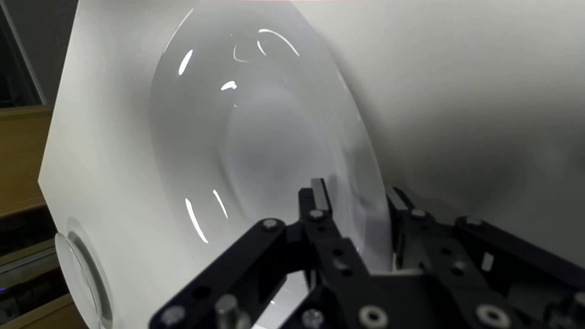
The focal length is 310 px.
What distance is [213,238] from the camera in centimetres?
29.9

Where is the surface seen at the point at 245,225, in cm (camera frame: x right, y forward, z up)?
(-3.8, 27.9, -5.4)

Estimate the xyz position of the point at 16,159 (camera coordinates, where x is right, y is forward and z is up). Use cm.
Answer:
(-264.6, 305.2, 4.7)

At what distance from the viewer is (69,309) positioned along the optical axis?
3.099 metres

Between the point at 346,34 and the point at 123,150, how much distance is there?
36.2cm

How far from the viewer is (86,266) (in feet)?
2.229

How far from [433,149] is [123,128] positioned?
0.378 metres

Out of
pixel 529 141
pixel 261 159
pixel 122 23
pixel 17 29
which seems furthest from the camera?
pixel 17 29

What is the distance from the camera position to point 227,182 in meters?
0.280

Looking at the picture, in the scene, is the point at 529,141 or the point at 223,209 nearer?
the point at 529,141

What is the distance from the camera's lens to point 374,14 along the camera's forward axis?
0.158 m

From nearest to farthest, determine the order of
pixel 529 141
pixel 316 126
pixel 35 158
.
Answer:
pixel 529 141 → pixel 316 126 → pixel 35 158

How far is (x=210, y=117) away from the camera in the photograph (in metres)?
0.267

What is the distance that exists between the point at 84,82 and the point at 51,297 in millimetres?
4402

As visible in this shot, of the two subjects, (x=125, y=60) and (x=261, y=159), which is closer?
(x=261, y=159)

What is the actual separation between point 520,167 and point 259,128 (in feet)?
0.525

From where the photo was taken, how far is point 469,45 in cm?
13.7

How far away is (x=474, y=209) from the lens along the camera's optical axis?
0.499ft

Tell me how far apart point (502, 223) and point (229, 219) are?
0.210 meters

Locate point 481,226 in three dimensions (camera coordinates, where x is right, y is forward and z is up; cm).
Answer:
(7.1, 11.5, -2.3)

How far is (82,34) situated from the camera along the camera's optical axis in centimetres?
41.5

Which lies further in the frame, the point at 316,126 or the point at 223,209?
the point at 223,209
